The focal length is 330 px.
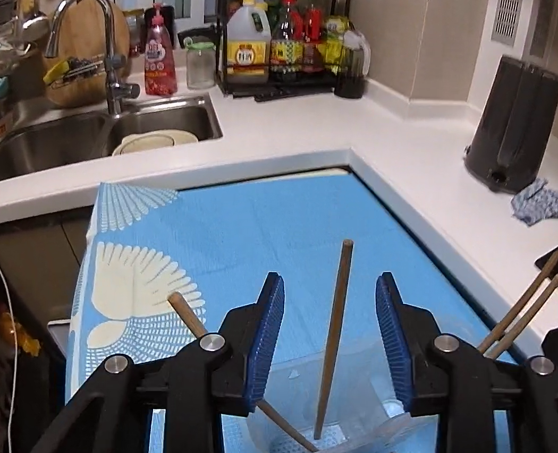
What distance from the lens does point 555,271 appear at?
13.24 inches

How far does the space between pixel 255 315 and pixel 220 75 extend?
100.4 centimetres

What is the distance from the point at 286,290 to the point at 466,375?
35.1cm

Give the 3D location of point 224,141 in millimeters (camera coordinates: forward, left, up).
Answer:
(636, 112, 167)

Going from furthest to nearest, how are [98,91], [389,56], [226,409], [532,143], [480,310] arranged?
[98,91] > [389,56] > [532,143] > [480,310] > [226,409]

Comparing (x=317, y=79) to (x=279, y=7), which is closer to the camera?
(x=279, y=7)

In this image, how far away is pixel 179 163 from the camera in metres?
0.562

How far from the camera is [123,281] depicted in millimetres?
396

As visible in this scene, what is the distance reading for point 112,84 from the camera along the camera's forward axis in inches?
30.75

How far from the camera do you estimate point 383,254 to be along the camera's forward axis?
459 millimetres

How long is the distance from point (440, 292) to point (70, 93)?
42.37 inches

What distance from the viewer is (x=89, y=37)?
74.7cm

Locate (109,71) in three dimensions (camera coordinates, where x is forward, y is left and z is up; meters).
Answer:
(0.756, 0.496, 0.411)

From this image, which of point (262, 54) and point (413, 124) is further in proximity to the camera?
point (262, 54)

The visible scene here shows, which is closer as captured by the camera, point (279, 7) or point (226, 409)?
point (226, 409)

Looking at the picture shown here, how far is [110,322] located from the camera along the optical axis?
34.6cm

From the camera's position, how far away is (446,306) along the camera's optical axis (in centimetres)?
38.1

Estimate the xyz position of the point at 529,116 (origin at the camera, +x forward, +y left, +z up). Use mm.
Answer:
(392, -398, 174)

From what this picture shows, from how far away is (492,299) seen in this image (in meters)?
0.335

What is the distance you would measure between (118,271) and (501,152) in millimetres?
616

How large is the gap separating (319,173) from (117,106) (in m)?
0.643

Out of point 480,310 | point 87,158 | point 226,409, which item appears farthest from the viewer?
point 87,158

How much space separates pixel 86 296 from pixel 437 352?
0.413 m
